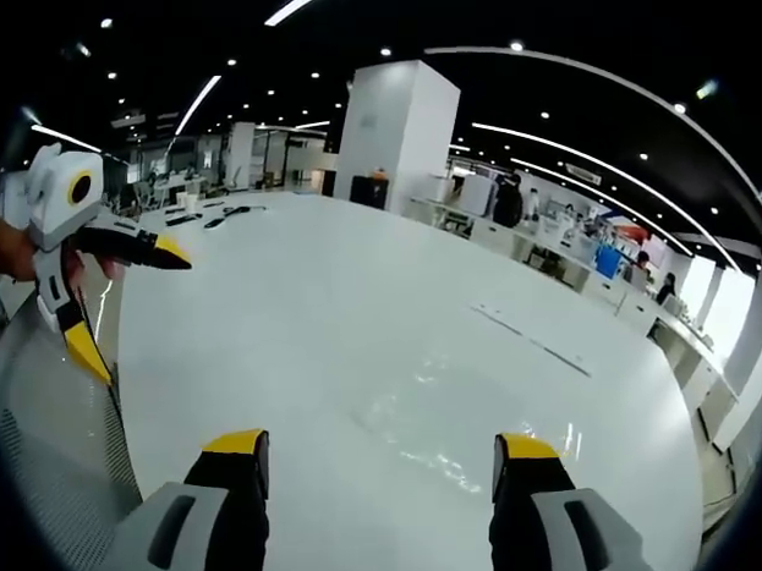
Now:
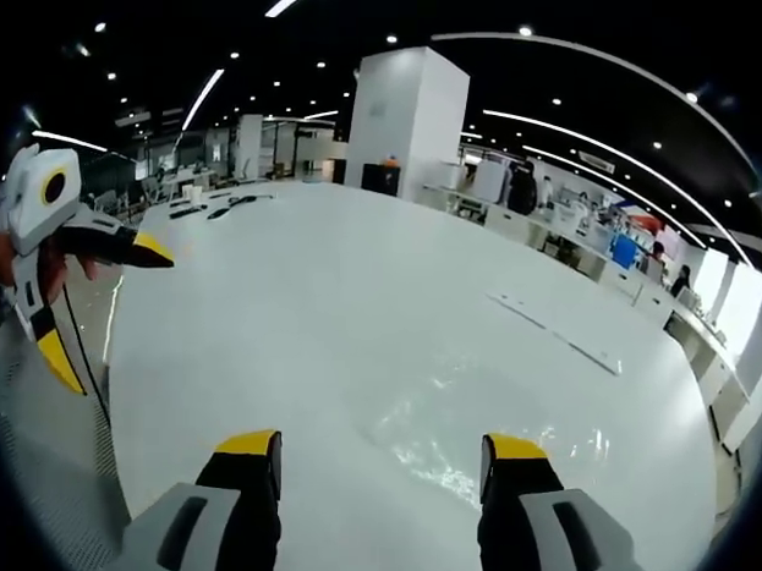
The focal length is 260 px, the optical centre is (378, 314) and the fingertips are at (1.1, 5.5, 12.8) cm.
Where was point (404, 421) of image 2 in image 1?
[392, 413]
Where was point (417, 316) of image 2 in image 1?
[404, 323]
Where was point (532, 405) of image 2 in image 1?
[509, 400]
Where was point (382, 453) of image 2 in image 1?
[373, 439]
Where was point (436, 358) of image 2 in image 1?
[420, 360]
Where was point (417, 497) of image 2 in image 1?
[406, 478]
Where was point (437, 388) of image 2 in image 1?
[421, 384]
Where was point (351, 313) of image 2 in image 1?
[344, 320]
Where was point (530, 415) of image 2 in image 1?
[508, 410]
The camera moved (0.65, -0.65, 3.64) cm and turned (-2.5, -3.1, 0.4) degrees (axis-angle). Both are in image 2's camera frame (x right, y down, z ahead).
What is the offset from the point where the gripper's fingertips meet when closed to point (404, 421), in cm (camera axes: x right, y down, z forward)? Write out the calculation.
In image 1: (392, 413)
Lens distortion: small
Without the rotation = (392, 413) rotated by (2.5, 3.1, -0.4) degrees = (406, 400)
Disparity in y = 400 - 421 = -21 px
Pixels from centre = 400 - 314 = 86 px
Depth = (focal length × move down - pixels from centre × move ahead) / disparity = (260 × (-0.65) - 86 × 3.64) / (-21) = (-169 - 313.04) / (-21) = -482.04 / (-21) = 23.0 cm
Right of the camera ≈ 2.4 cm
Down from the camera ≈ 10.2 cm
From the fingertips = (right, down, depth) - fingertips = (2.4, 10.2, 23.0) - (1.1, 5.5, 12.8) = (1.3, 4.7, 10.2) cm
Between the fingers? no
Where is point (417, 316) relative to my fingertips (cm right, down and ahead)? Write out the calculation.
In image 1: (404, 323)
Lens distortion: small
Without the rotation = (404, 323) rotated by (2.5, 3.1, -0.4) degrees = (418, 311)
Disparity in y = 311 - 316 = -5 px, too small to triangulate
Depth ≈ 38.1 cm
Right of the camera = (x - centre x) × depth / focal length = (417 - 378) × 38.1 / 260 = 5.7 cm
Down from the camera = (y - centre y) × depth / focal length = (316 - 314) × 38.1 / 260 = 0.3 cm
From the fingertips = (right, down, depth) - fingertips = (5.7, 0.3, 38.1) - (1.1, 5.5, 12.8) = (4.6, -5.2, 25.3) cm
Between the fingers? no
